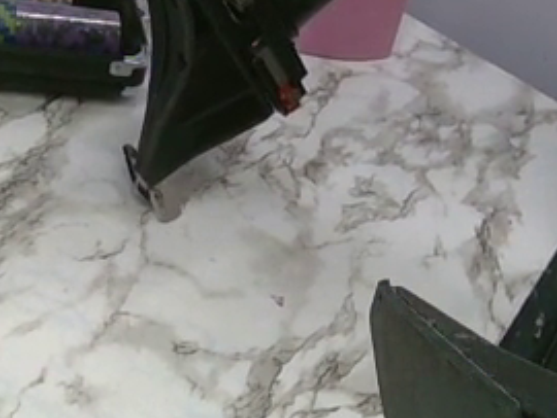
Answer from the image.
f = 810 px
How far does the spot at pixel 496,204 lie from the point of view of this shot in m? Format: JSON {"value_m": 0.591}
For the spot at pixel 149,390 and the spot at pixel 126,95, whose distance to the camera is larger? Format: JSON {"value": "spot at pixel 126,95"}
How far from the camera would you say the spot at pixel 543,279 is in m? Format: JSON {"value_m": 0.546}
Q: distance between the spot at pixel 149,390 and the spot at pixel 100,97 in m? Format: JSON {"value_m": 0.226}
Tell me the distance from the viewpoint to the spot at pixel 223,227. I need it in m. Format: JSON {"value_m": 0.474}
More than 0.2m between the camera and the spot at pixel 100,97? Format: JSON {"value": true}
